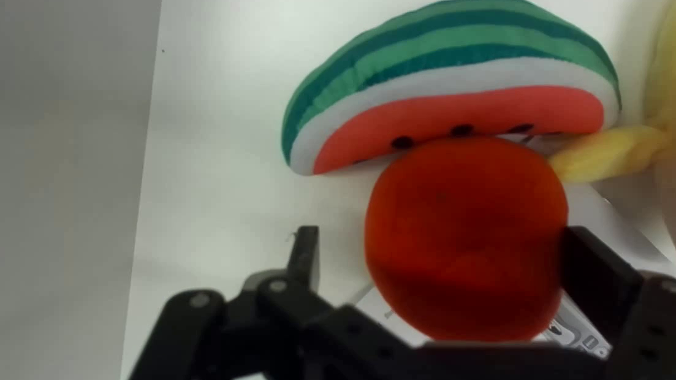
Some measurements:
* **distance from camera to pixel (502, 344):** 9.7 centimetres
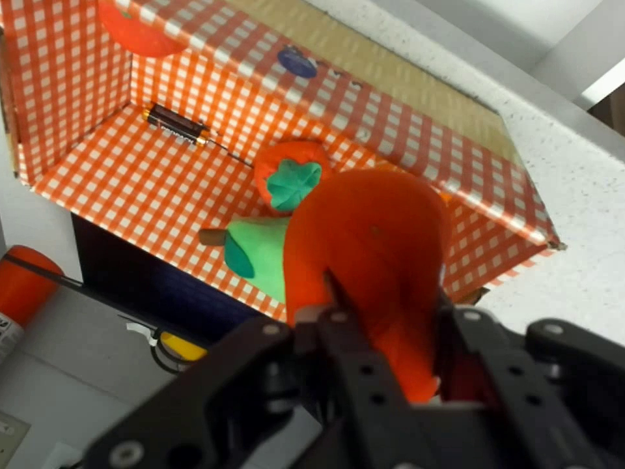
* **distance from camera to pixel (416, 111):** 23.4 centimetres
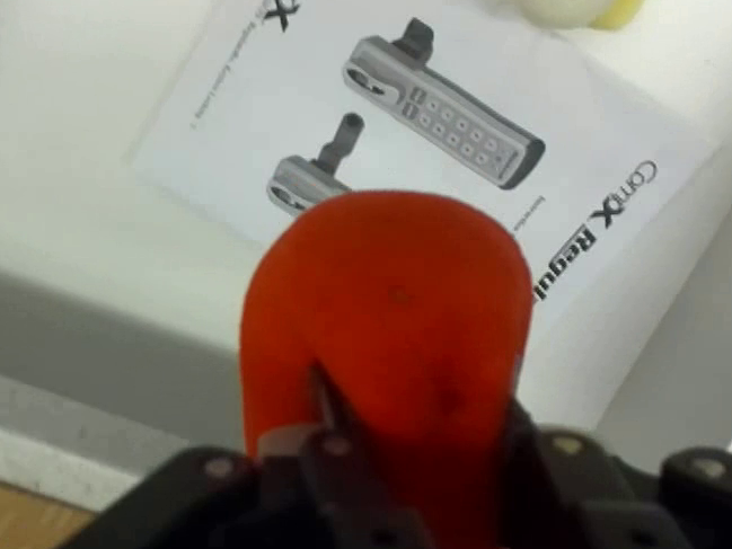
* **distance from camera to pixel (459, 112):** 37.8 centimetres
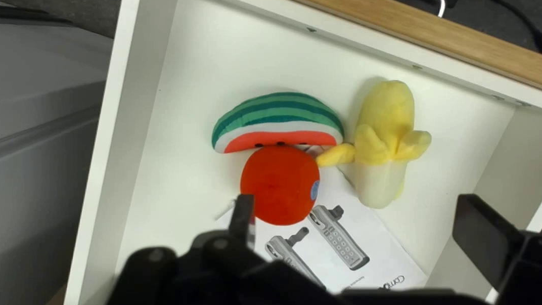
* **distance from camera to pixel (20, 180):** 42.3 centimetres
